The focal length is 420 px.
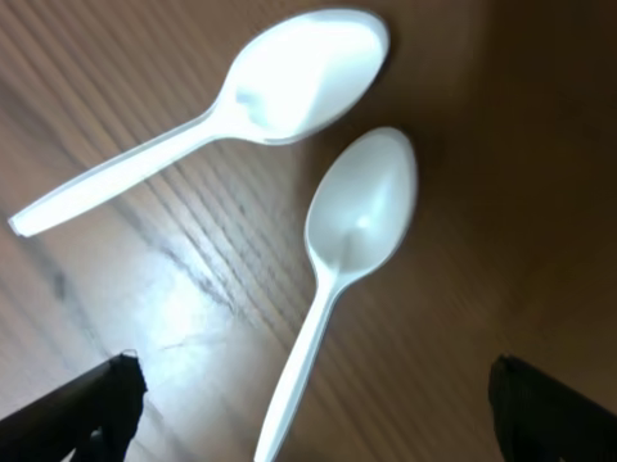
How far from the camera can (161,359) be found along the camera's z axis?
191 mm

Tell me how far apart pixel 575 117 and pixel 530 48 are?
3.2 cm

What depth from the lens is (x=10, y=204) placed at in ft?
0.576

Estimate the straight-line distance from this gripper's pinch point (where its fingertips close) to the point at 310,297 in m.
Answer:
0.086

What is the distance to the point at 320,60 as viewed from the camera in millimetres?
147

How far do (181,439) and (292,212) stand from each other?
0.125m

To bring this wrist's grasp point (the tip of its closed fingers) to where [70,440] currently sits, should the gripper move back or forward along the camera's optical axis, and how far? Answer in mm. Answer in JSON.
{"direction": "back", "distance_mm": 25}

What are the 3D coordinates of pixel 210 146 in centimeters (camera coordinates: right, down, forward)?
(-3.9, -3.4, 16.7)

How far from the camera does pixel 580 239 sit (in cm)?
17.1

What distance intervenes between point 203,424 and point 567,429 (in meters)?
0.172

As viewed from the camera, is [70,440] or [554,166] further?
[554,166]

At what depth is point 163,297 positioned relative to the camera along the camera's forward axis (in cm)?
18.3

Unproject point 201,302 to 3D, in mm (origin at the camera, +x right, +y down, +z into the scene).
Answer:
(-47, 31, 183)

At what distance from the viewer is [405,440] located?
0.648 feet

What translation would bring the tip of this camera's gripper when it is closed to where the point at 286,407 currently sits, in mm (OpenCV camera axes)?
(-10, 48, 99)

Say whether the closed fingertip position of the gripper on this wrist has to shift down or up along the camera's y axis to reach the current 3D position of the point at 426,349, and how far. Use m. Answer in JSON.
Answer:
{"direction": "down", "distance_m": 0.019}

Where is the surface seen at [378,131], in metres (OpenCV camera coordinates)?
(0.026, -0.037, 0.154)

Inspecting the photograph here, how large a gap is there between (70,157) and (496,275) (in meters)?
0.184

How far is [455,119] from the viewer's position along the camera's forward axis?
161 mm

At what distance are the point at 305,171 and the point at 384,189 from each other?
3.3 centimetres

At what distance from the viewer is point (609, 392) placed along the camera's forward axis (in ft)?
0.617

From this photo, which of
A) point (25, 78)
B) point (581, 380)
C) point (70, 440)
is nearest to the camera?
point (70, 440)

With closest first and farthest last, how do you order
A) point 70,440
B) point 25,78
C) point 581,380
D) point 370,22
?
point 70,440
point 370,22
point 25,78
point 581,380

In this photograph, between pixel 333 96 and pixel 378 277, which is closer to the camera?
pixel 333 96

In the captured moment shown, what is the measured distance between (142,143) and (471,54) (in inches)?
5.20

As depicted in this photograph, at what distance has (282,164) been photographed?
0.168 metres

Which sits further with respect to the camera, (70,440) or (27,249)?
(27,249)
